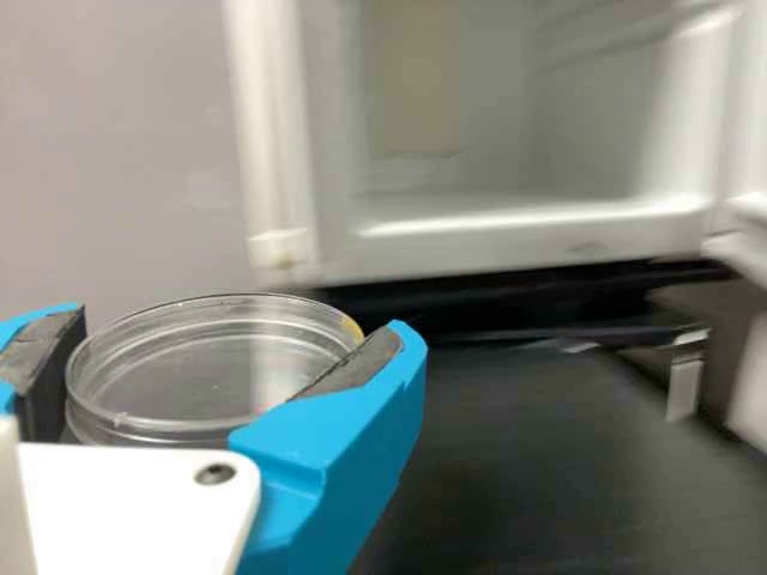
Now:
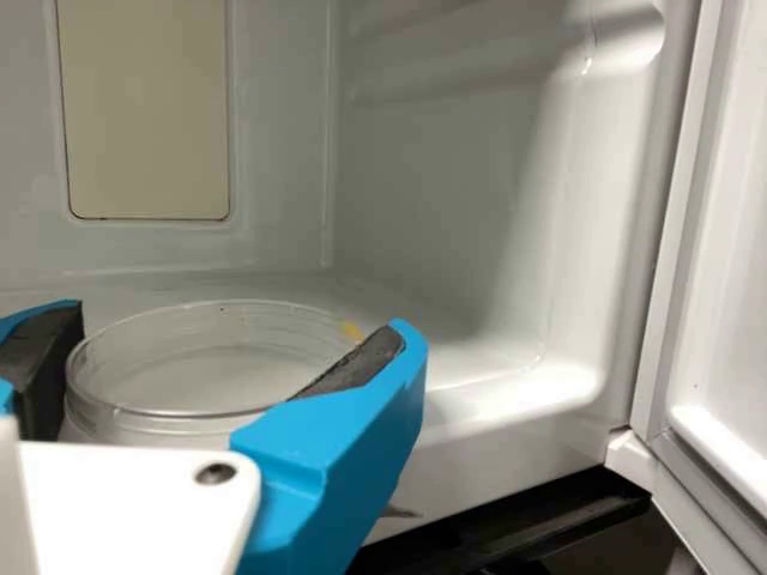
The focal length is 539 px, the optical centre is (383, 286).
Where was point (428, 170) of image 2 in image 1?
[595, 103]
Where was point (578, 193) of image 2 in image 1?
[686, 100]
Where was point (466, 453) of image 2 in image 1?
[617, 228]
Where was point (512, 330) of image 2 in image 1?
[649, 189]
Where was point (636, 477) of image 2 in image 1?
[720, 254]
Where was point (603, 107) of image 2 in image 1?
[698, 50]
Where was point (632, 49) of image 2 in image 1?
[711, 18]
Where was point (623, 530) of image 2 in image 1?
[712, 283]
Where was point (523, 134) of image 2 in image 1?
[655, 71]
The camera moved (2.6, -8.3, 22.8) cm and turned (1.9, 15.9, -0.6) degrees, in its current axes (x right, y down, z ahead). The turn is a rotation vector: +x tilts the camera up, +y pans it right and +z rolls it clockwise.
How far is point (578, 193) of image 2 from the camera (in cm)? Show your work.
Same point in image 1: (686, 100)
Lens distortion: small
Corrected for the turn = (686, 100) rotated by (-1.9, -15.9, 0.6) degrees = (511, 140)
Parallax in x = 511 − 578 = -67 px
Pixels from centre = 511 − 383 = 128 px
Depth = (focal length × move right − pixels from centre × move ahead) / parallax = (539 × 2.6 − 128 × 22.8) / (-67) = (1401.4 − 2918.4) / (-67) = -1517 / (-67) = 22.6 cm
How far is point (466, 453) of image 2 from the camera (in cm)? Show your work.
Same point in image 1: (617, 228)
Lens distortion: small
Corrected for the turn = (617, 228) rotated by (-1.9, -15.9, 0.6) degrees = (455, 251)
Parallax in y = 251 − 453 = -202 px
Pixels from centre = 251 − 286 = -35 px
Depth = (focal length × move down − pixels from centre × move ahead) / parallax = (539 × (-8.3) − (-35) × 22.8) / (-202) = (-4473.7 − (-798)) / (-202) = -3675.7 / (-202) = 18.2 cm
